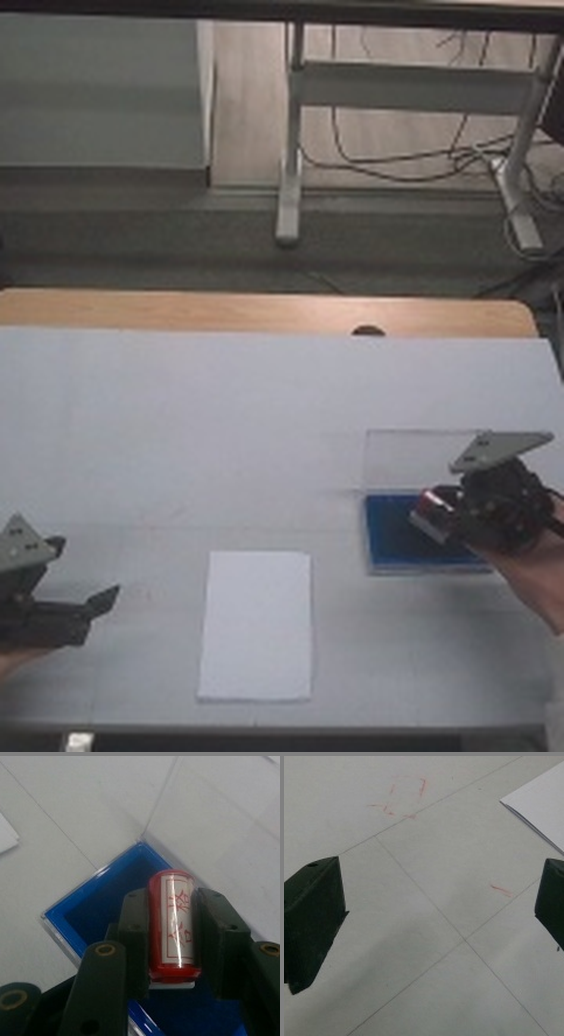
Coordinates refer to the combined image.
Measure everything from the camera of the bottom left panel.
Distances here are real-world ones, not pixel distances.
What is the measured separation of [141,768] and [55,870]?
123mm

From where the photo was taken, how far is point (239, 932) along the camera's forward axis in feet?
0.241

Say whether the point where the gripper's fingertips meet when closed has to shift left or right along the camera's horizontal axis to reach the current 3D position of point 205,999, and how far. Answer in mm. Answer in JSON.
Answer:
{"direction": "right", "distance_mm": 24}

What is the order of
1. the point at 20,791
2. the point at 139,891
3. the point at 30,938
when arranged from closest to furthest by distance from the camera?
the point at 139,891
the point at 30,938
the point at 20,791

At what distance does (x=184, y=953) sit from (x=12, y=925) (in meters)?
0.127

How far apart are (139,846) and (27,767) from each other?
0.133 metres

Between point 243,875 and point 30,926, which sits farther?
point 243,875

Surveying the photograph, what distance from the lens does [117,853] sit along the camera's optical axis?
19.3cm

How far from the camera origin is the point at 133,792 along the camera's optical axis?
0.216 meters

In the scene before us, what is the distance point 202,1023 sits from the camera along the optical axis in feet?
0.451

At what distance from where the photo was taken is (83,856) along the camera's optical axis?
0.624ft

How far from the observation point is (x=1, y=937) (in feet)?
0.543

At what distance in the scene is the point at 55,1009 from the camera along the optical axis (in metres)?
0.066

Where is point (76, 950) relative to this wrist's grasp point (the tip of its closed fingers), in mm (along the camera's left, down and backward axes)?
(50, 23, -37)

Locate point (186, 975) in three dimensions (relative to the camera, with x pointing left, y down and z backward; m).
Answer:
(-0.017, 0.029, -0.090)

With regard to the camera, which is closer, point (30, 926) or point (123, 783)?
point (30, 926)

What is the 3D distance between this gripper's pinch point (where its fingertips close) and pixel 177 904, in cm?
1.5

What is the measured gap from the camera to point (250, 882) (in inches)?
7.39

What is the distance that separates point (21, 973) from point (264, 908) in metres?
0.169

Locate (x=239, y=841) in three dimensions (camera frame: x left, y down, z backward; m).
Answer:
(-0.081, -0.044, -0.201)

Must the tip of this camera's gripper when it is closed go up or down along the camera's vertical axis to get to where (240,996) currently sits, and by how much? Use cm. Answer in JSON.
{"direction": "down", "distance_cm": 2.3}

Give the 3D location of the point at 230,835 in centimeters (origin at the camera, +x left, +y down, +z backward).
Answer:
(-7.4, -4.9, -20.3)

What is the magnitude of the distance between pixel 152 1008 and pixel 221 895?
0.258ft

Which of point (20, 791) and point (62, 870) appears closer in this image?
point (62, 870)

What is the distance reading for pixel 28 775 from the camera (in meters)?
0.219

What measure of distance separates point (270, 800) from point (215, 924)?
0.630ft

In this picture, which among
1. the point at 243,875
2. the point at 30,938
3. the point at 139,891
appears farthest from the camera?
the point at 243,875
